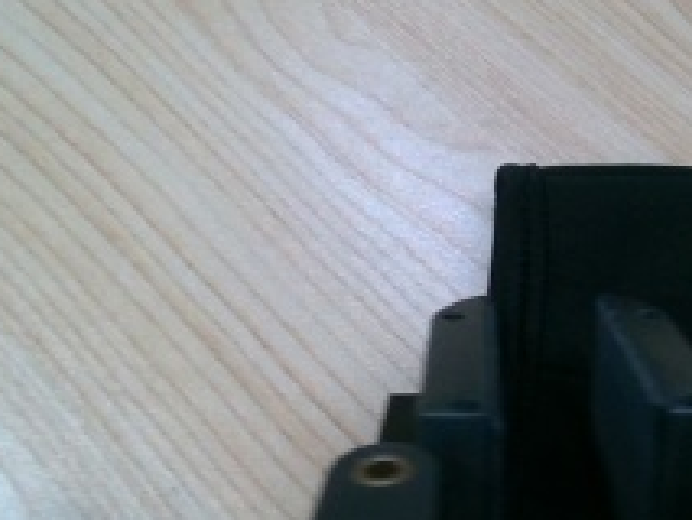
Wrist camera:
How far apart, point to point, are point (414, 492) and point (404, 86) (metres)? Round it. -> 0.10m
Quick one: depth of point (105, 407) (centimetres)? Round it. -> 12cm
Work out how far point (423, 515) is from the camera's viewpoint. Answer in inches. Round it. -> 2in
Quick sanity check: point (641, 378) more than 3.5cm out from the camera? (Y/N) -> Y
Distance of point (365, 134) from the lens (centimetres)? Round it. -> 14cm
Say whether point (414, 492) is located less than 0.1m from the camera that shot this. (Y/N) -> Y
